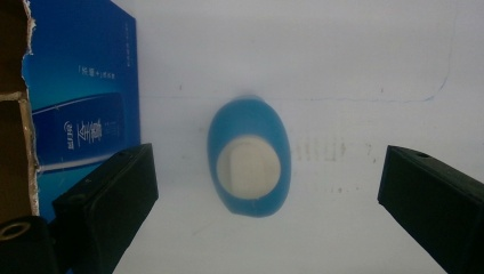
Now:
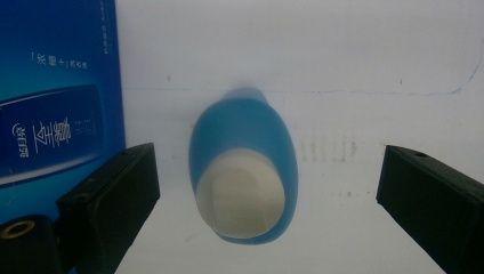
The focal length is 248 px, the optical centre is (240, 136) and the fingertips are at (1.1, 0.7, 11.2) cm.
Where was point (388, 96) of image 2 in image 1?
[372, 103]
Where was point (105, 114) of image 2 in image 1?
[127, 119]
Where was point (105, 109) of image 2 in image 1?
[127, 114]
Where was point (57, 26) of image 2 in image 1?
[95, 44]
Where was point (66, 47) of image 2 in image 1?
[100, 61]
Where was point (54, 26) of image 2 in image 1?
[93, 44]
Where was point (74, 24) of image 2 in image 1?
[107, 42]
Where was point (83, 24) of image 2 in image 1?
[113, 42]
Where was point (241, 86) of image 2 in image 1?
[244, 93]
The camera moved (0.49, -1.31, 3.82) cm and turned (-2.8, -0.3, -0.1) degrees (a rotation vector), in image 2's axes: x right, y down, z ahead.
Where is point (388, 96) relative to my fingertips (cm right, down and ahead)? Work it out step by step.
In image 1: (372, 103)
Lens distortion: small, but the shift is too small to rely on once the turn is undone
Depth ≈ 27.7 cm
Right of the camera ≈ 16.7 cm
Down from the camera ≈ -4.6 cm
From the fingertips = (right, down, depth) - fingertips = (16.7, -4.6, 27.7) - (1.1, 0.7, 11.2) = (15.6, -5.3, 16.5) cm
Is that point where the fingertips would close? no
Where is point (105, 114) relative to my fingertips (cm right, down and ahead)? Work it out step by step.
In image 1: (127, 119)
Lens distortion: small
Without the rotation = (127, 119) rotated by (2.8, 0.3, 0.1) degrees = (128, 107)
Disparity in x = 128 - 105 = 23 px
Pixels from centre = 128 - 240 = -112 px
Depth = (focal length * move right - pixels from centre * move ahead) / disparity = (248 * 0.49 - (-112) * 3.82) / 23 = (121.52 - (-427.84)) / 23 = 549.36 / 23 = 23.9 cm
Right of the camera = (x - centre x) * depth / focal length = (105 - 240) * 23.9 / 248 = -13.0 cm
Down from the camera = (y - centre y) * depth / focal length = (114 - 136) * 23.9 / 248 = -2.1 cm
From the fingertips = (right, down, depth) - fingertips = (-13.0, -2.1, 23.9) - (1.1, 0.7, 11.2) = (-14.1, -2.8, 12.7) cm
Is that point where the fingertips would close? no
